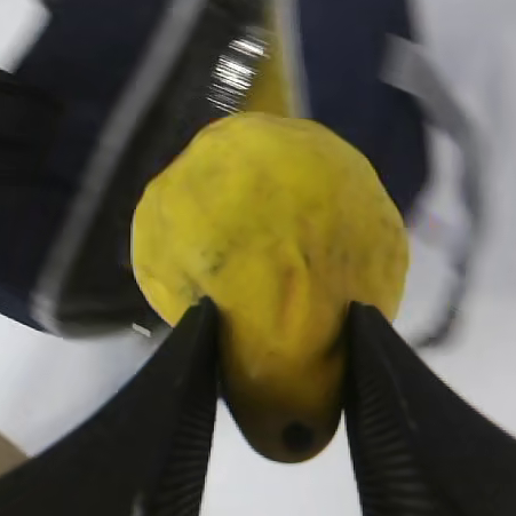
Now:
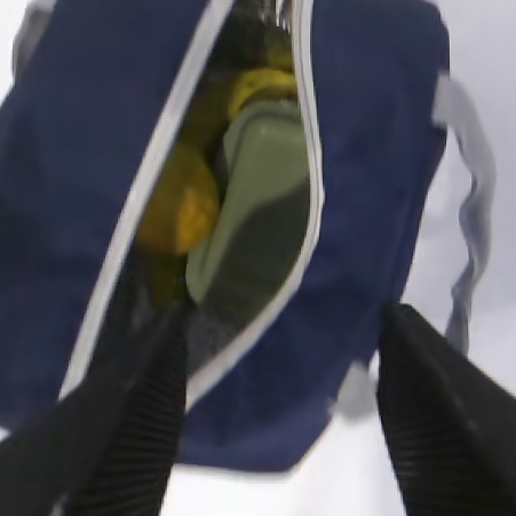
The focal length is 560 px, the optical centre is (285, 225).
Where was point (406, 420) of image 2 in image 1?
on the gripper
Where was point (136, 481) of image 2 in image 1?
on the gripper
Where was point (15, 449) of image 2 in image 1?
on the gripper
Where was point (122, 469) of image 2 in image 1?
on the gripper
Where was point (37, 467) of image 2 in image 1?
on the gripper
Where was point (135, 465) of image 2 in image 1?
on the gripper
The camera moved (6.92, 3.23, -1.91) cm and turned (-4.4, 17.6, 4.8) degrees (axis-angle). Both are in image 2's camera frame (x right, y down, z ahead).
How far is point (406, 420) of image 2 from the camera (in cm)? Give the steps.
In image 1: it moves with the camera, so can't triangulate
Estimated depth ≈ 10.0 cm
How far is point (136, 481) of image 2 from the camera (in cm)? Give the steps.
In image 1: it moves with the camera, so can't triangulate
Estimated depth ≈ 8.6 cm
